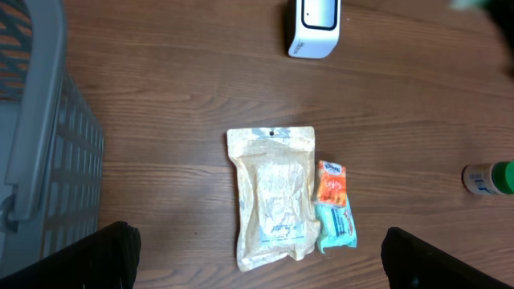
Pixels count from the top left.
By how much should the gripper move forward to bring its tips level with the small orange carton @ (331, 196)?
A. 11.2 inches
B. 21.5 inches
A.
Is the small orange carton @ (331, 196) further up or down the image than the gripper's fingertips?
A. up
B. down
A.
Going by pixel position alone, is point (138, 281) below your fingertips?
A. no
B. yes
B.
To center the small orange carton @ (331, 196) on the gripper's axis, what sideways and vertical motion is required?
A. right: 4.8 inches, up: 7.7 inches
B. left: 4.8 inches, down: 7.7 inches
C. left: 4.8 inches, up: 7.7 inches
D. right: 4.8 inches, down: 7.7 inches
D.
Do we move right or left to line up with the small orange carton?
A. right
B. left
A.
